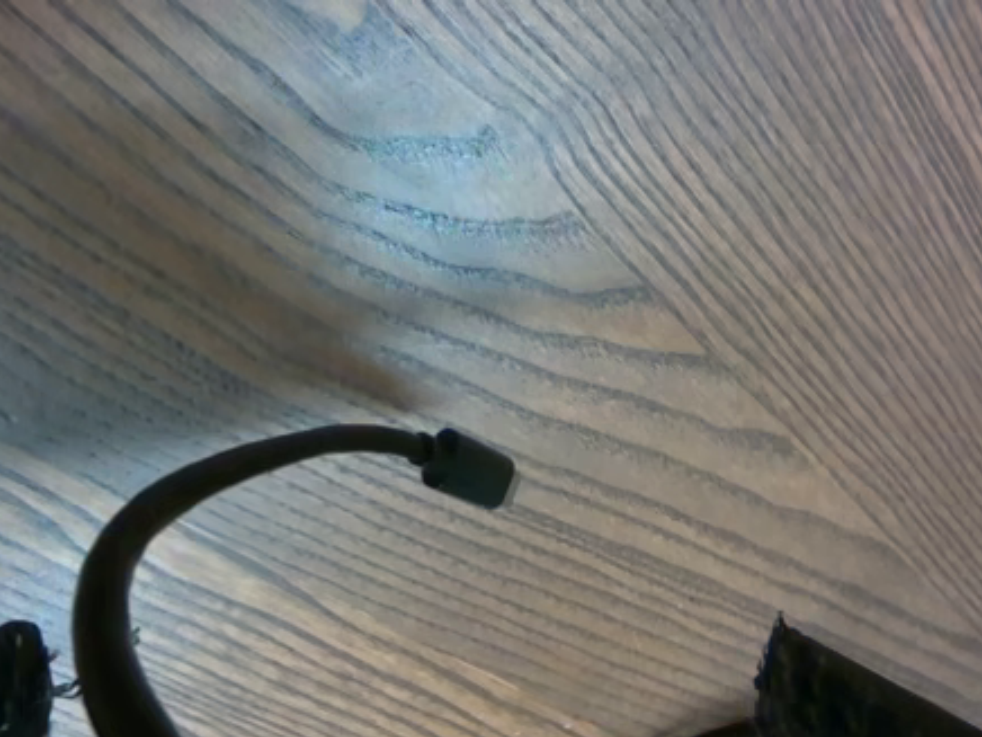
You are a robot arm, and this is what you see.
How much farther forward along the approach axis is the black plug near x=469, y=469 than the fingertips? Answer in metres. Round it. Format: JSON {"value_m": 0.10}
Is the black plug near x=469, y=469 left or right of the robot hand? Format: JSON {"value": "right"}
